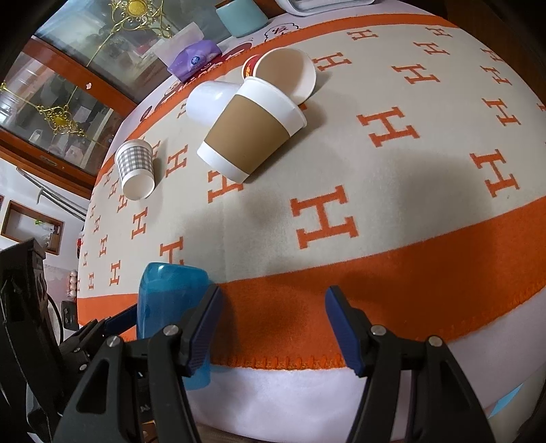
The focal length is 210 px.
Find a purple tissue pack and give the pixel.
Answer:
(194,59)

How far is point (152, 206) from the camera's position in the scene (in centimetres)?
26.8

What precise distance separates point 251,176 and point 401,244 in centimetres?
14.6

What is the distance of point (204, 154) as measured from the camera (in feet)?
0.520

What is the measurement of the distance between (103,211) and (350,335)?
1.829 ft

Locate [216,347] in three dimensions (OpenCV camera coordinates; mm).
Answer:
(-52, 103, 165)

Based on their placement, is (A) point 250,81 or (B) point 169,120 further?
(B) point 169,120

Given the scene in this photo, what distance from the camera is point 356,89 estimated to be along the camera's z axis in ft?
0.571

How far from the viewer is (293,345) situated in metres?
0.139

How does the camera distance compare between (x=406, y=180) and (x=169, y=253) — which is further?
(x=169, y=253)

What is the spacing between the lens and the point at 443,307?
0.100 meters

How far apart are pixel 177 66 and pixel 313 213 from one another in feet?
1.711

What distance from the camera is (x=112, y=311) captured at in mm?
263

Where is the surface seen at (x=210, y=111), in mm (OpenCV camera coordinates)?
(-72, -138, 199)

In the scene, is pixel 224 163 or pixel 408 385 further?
pixel 224 163

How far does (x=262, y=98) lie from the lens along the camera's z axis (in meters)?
0.137

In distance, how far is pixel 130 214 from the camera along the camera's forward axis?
299 millimetres

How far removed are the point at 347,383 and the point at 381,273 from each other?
83 mm

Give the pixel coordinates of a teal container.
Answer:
(242, 15)
